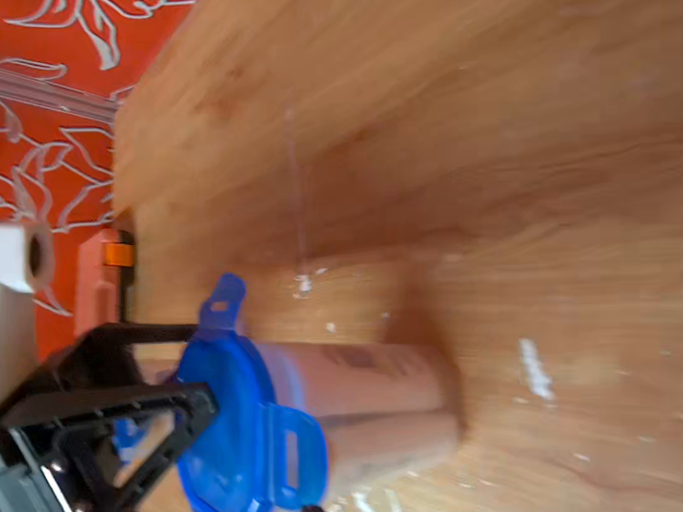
Question: Which is the closer of the two, the spot at pixel [556, 123] or the spot at pixel [341, 203]?
Answer: Pretty sure it's the spot at pixel [556, 123].

Question: Would the spot at pixel [114, 282] be farther from the viewpoint than the spot at pixel [350, 282]? (yes/no)
Answer: yes

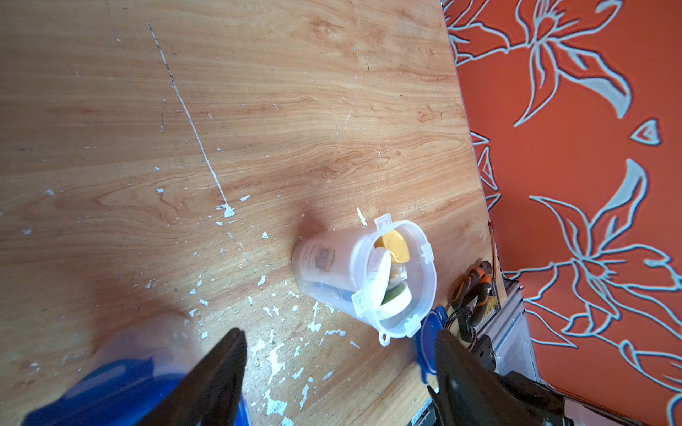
Question: Which is the closer of the two, the spot at pixel [231, 108] or the spot at pixel [546, 126]?
Answer: Pretty sure it's the spot at pixel [231, 108].

Question: Would the spot at pixel [505, 277] be farther from the viewpoint than the spot at pixel [444, 201]? (yes/no)
Answer: yes

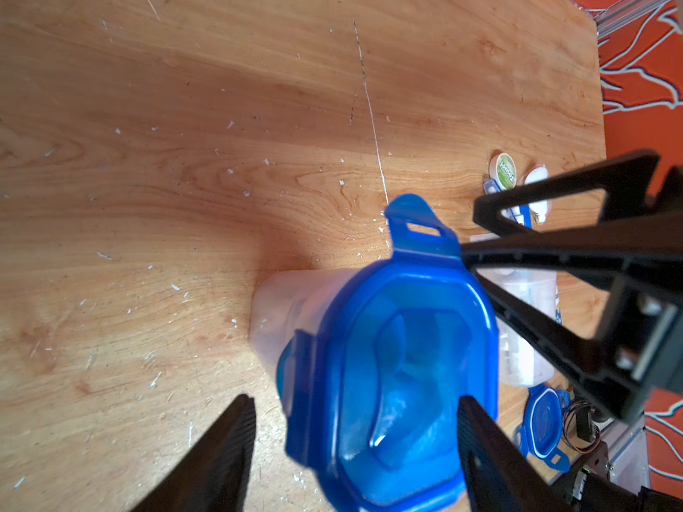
Question: Which is the closer of the two, the spot at pixel [216, 35] or the spot at pixel [586, 368]?
Answer: Pretty sure it's the spot at pixel [586, 368].

Question: Would the spot at pixel [174, 476] be farther from the viewpoint than the spot at pixel [176, 220]? (yes/no)
Answer: no

